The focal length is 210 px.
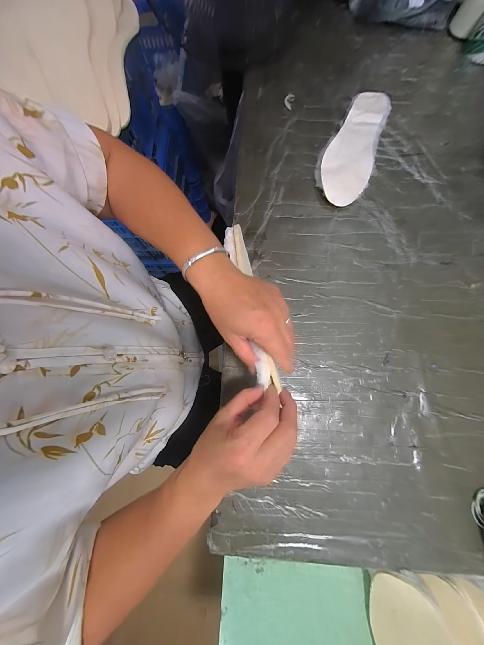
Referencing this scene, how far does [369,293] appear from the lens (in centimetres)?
37.0

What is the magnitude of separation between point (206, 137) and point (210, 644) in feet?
6.809

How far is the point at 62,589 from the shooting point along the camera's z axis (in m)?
0.180

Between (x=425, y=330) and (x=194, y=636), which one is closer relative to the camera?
(x=425, y=330)

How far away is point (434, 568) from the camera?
27.1cm

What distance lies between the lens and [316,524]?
28.9cm

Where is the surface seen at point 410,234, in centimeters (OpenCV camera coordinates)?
(30.8, -16.0, 39.0)

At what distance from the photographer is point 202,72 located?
821 mm

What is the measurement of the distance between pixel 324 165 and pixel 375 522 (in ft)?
1.912

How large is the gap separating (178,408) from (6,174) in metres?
0.282

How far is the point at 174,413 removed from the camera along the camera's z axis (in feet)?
0.962

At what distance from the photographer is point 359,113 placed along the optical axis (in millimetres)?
428

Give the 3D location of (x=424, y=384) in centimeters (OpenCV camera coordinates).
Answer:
(28.2, 9.6, 33.0)

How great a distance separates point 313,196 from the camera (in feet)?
1.366

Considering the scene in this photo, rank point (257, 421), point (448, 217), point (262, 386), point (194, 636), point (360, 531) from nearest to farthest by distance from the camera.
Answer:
point (257, 421) < point (262, 386) < point (360, 531) < point (448, 217) < point (194, 636)

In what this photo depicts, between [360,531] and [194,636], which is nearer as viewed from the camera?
[360,531]

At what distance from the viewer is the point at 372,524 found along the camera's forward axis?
28.7 cm

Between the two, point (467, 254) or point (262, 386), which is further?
point (467, 254)

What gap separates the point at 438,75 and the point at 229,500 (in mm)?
933

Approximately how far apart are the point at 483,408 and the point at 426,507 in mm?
165

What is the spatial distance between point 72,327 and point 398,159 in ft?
2.028

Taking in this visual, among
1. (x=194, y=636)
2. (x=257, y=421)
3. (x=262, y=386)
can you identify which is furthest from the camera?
(x=194, y=636)

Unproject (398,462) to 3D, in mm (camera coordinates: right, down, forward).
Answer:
(223, 200, 305)
